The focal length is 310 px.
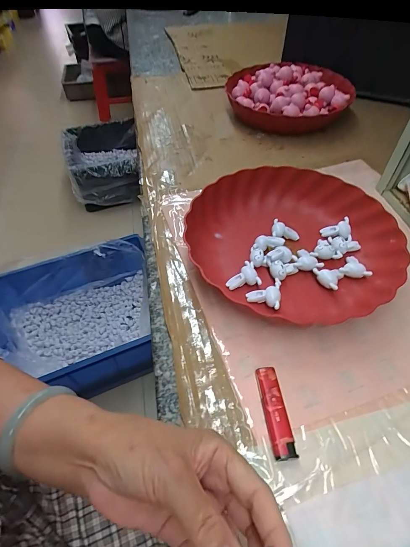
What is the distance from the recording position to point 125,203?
5.564 ft

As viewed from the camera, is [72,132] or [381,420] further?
[72,132]

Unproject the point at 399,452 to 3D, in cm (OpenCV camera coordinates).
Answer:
(16.1, 14.8, 25.5)

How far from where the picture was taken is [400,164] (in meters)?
0.44

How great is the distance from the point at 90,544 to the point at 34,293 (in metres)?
1.03

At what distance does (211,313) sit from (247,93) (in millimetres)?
509

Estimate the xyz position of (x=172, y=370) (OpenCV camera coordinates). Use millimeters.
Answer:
(-32, 96, 307)

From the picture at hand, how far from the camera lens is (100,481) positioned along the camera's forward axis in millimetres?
194

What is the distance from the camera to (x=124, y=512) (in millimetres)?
195

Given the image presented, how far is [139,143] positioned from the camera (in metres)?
0.59

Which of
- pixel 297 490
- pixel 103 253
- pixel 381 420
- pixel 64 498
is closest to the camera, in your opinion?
pixel 297 490

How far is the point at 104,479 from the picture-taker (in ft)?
0.63

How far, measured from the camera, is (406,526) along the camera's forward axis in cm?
22.4

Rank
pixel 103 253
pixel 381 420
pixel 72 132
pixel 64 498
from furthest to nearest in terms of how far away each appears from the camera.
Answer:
1. pixel 72 132
2. pixel 103 253
3. pixel 64 498
4. pixel 381 420

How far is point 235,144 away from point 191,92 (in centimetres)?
28.9

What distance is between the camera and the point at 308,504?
233 millimetres

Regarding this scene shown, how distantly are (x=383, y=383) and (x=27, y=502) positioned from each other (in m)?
0.36

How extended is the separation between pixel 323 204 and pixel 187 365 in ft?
1.00

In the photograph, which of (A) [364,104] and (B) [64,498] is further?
(A) [364,104]

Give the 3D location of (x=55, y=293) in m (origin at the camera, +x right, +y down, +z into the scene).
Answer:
(-0.570, 0.078, 1.172)

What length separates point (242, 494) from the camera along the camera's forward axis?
0.611ft

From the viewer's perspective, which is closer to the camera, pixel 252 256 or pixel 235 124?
pixel 252 256

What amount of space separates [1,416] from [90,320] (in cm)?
99.1
